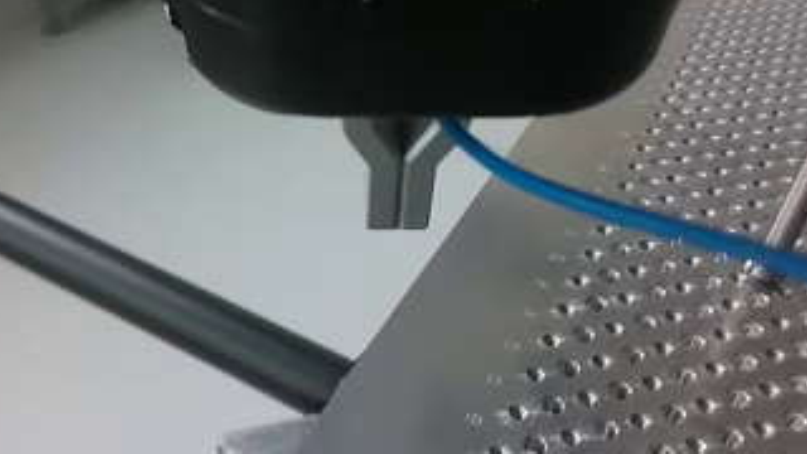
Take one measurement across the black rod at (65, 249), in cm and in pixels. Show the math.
Real size ≈ 2.7 cm
Edge pixels: (50, 280), (75, 230)
Apparent size = √((75 − 50)² + (280 − 230)²) = 56 px
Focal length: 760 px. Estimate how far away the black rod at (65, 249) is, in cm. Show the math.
Distance = focal length × real size / apparent size = 760 × 2.7 / 56 = 36.6 cm
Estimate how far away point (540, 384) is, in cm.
29.6
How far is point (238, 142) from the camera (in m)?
1.590
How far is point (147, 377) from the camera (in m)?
1.170
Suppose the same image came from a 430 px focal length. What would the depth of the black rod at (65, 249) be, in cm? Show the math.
Distance = focal length × real size / apparent size = 430 × 2.7 / 56 = 20.7 cm
